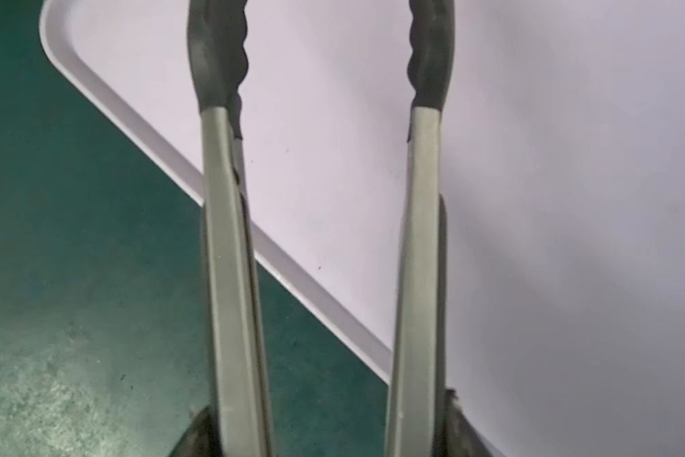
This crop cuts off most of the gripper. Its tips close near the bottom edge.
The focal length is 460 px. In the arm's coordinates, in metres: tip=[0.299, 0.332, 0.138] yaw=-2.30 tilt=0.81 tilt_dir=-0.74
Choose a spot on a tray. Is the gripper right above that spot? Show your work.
Tray: at (683, 148)
Going straight down, the gripper lands at: (323, 390)
Gap right in the picture ≈ 0.186 m
Gap up in the picture ≈ 0.110 m
Picture right, in the arm's axes = (cos(yaw), sin(yaw)) = (cos(-2.30), sin(-2.30)) = (-0.666, -0.746)
Picture up, in the arm's axes = (-sin(yaw), cos(yaw)) = (0.746, -0.666)
Move = gap right * picture right + gap up * picture up = 0.186 * (-0.666, -0.746) + 0.110 * (0.746, -0.666) = (-0.042, -0.212) m
Goal = tip + move = (0.299, 0.332) + (-0.042, -0.212) = (0.257, 0.120) m
Distance to move = sqrt((-0.042)^2 + (-0.212)^2) = 0.216 m
Lined up (within 0.02 m)? 0.216 >= 0.02, so no
